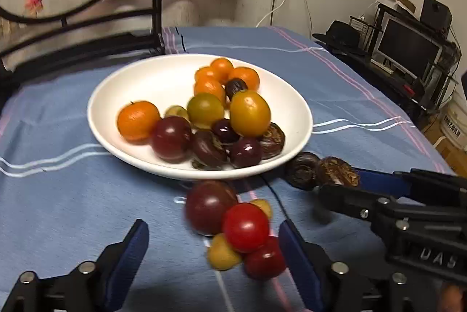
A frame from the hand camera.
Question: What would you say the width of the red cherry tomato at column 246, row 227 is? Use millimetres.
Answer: 28mm.

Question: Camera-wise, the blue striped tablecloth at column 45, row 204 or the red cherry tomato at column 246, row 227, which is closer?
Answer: The red cherry tomato.

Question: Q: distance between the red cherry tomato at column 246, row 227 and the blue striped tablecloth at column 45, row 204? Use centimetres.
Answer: 18.0cm.

